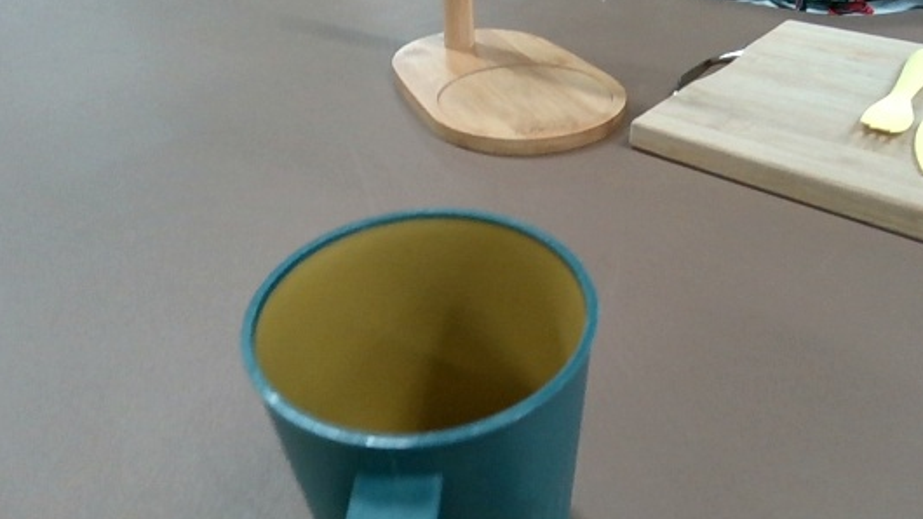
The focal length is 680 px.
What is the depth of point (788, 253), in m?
0.331
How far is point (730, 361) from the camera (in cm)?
27.7
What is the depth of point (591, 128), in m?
0.421
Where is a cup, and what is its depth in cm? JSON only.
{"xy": [420, 359], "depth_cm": 21.5}
